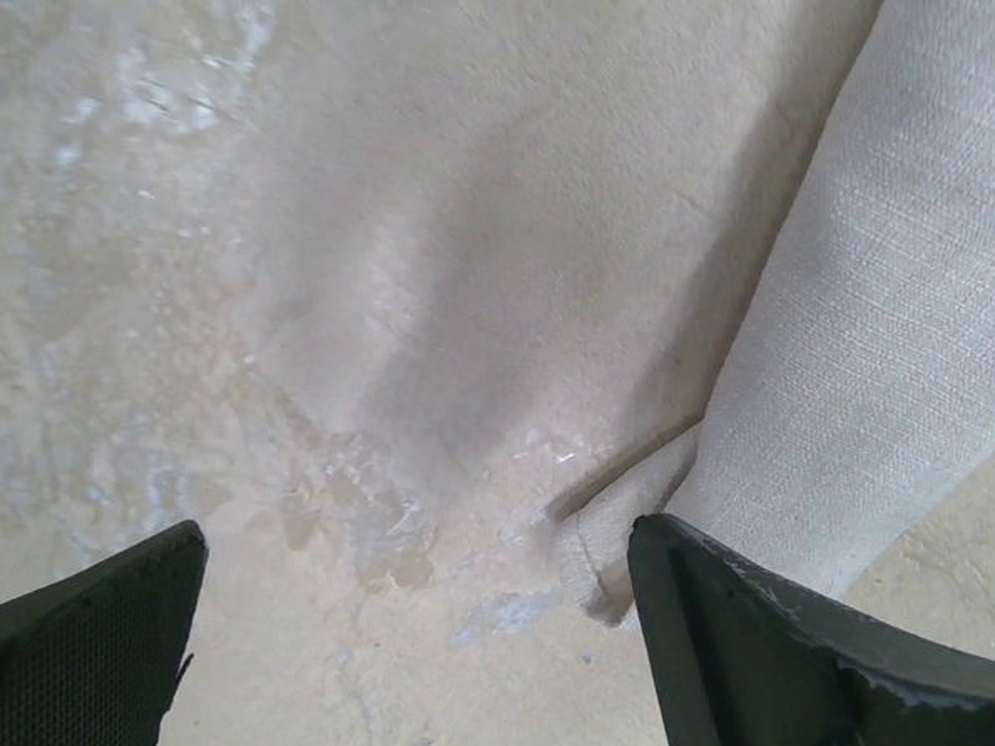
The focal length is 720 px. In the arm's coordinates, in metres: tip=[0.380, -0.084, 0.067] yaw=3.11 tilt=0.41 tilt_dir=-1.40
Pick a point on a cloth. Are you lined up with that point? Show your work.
Cloth: at (964, 271)
Spot straight below the gripper: (453, 415)
Offset right in the image ≈ 0.105 m
Offset up in the image ≈ 0.051 m
Image right, in the arm's axes = (cos(yaw), sin(yaw)) = (cos(3.11), sin(3.11)) = (-1.000, 0.032)
Image up, in the arm's axes = (-sin(yaw), cos(yaw)) = (-0.032, -1.000)
Move = offset right · image right + offset up · image up = 0.105 · (-1.000, 0.032) + 0.051 · (-0.032, -1.000) = (-0.107, -0.048) m
Target = tip + move = (0.380, -0.084) + (-0.107, -0.048) = (0.273, -0.132) m
Length of the move = √((-0.107)² + (-0.048)²) = 0.117 m
Lined up (within 0.02 m)? 0.117 ≥ 0.02, so no
